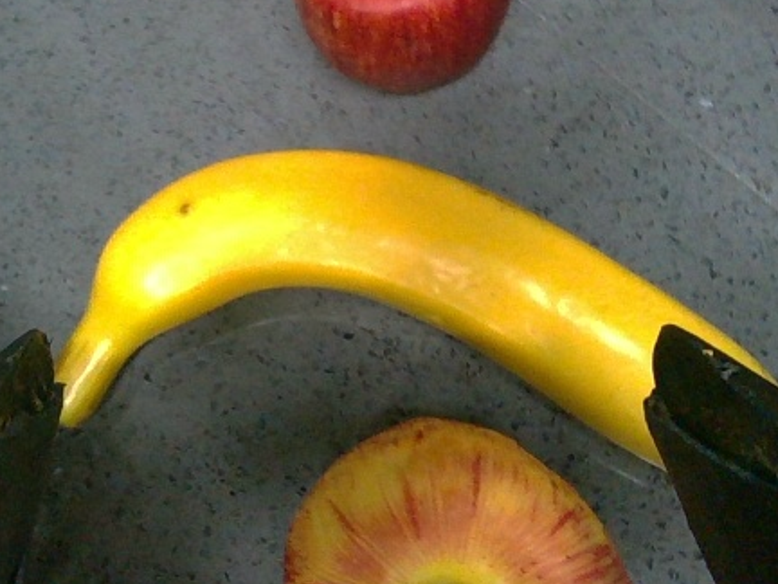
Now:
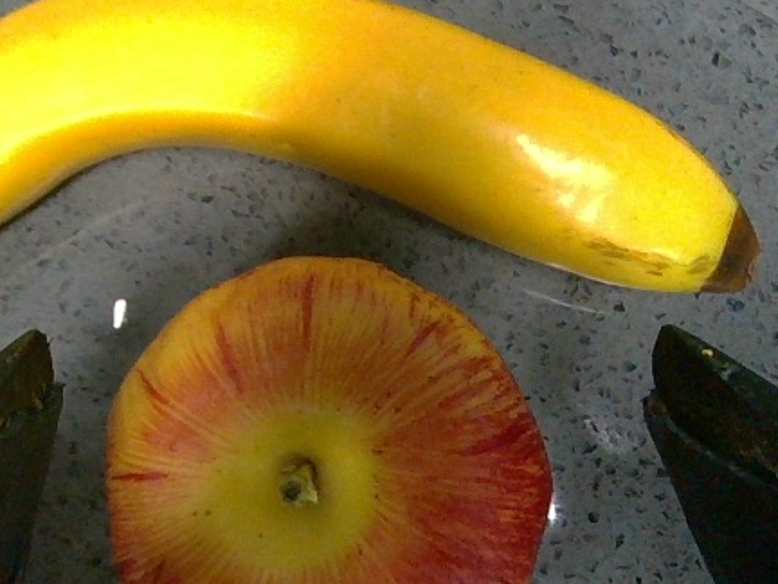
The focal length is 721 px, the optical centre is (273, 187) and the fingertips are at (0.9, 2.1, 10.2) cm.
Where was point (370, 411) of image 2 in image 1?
[516, 574]
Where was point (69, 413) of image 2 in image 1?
[207, 500]
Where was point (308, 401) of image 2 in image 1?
[469, 555]
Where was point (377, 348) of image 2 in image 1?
[528, 525]
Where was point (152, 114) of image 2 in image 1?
[328, 269]
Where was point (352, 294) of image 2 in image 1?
[510, 476]
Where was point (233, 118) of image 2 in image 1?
[397, 286]
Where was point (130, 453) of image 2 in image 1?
[323, 569]
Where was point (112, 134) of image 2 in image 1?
[286, 274]
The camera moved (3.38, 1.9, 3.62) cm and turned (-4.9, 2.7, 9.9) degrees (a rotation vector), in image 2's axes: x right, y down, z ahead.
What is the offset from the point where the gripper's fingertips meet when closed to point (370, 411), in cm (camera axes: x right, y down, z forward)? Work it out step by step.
Same point in image 1: (516, 574)
Lens distortion: small
Without the rotation = (516, 574) rotated by (4.9, -2.7, -9.9) degrees = (525, 451)
Shift in x = 525 − 370 = 155 px
Pixels from centre = 525 − 273 = 252 px
Depth = (focal length × move right − pixels from centre × move ahead) ÷ shift = (721 × 3.38 − 252 × 3.62) ÷ 155 = (2436.98 − 912.24) ÷ 155 = 1524.74 ÷ 155 = 9.8 cm
Right of the camera = (x − centre x) × depth ÷ focal length = (370 − 273) × 9.8 ÷ 721 = 1.3 cm
Down from the camera = (y − centre y) × depth ÷ focal length = (411 − 187) × 9.8 ÷ 721 = 3.0 cm
Offset = (right, down, depth) − fingertips = (1.3, 3.0, 9.8) − (0.9, 2.1, 10.2) = (0.4, 0.9, -0.4) cm
Would the fingertips close on that exact spot? yes
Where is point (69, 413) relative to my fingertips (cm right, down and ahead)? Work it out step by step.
Same point in image 1: (207, 500)
Lens distortion: small
Without the rotation = (207, 500) rotated by (4.9, -2.7, -9.9) degrees = (224, 440)
Shift in x = 224 − 69 = 155 px
Pixels from centre = 224 − 273 = -49 px
Depth = (focal length × move right − pixels from centre × move ahead) ÷ shift = (721 × 3.38 − (-49) × 3.62) ÷ 155 = (2436.98 − (-177.38)) ÷ 155 = 2614.36 ÷ 155 = 16.9 cm
Right of the camera = (x − centre x) × depth ÷ focal length = (69 − 273) × 16.9 ÷ 721 = -4.8 cm
Down from the camera = (y − centre y) × depth ÷ focal length = (413 − 187) × 16.9 ÷ 721 = 5.3 cm
Offset = (right, down, depth) − fingertips = (-4.8, 5.3, 16.9) − (0.9, 2.1, 10.2) = (-5.7, 3.2, 6.7) cm
Would the fingertips close on that exact spot? no
